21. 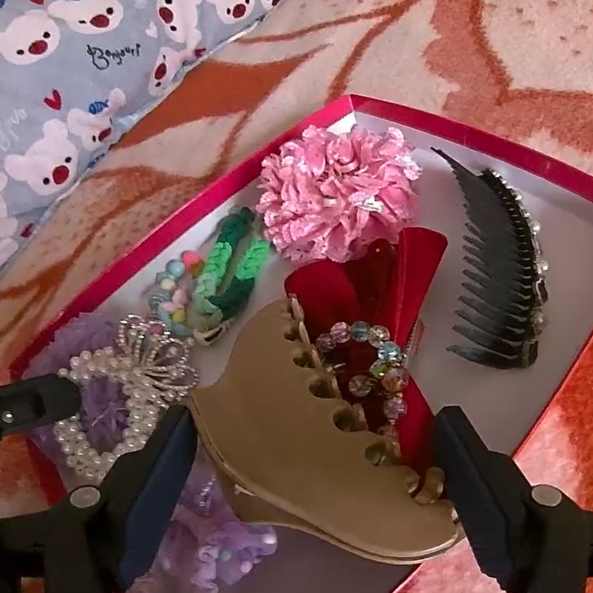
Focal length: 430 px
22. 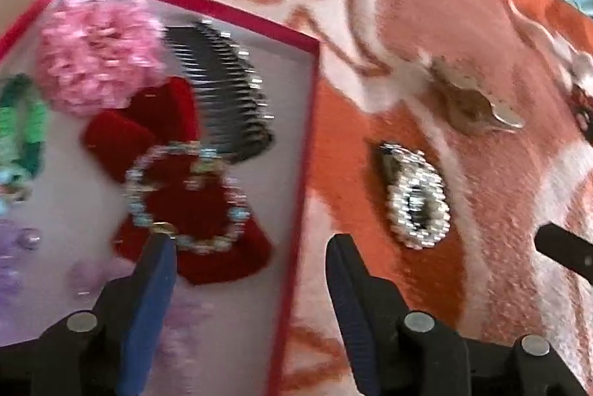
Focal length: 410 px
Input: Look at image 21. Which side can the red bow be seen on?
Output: right
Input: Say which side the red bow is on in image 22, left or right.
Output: left
